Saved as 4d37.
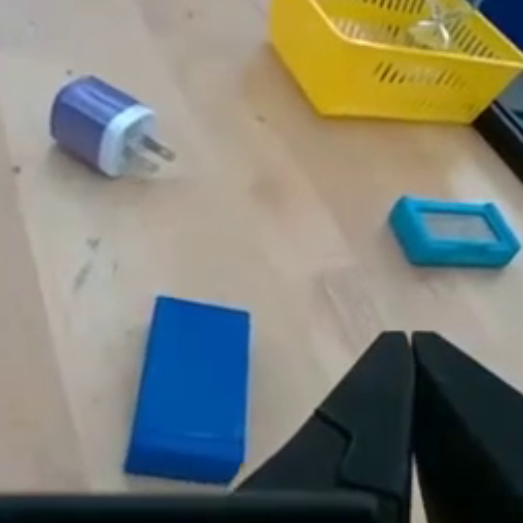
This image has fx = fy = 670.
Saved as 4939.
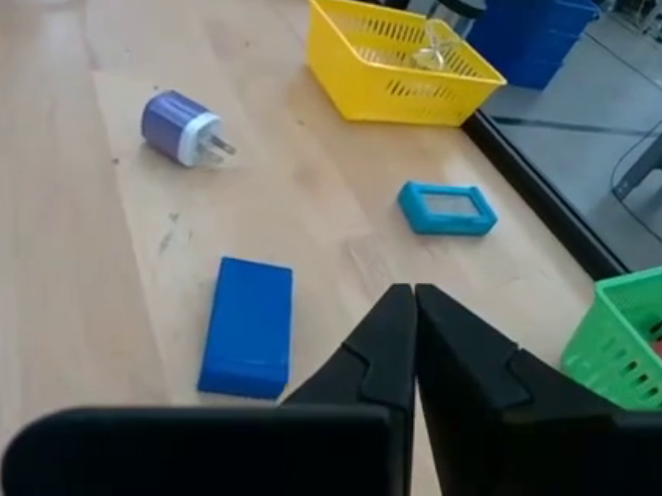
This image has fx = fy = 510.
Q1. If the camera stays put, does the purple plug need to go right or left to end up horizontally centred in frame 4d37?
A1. Right.

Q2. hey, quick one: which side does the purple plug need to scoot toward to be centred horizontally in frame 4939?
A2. Right.

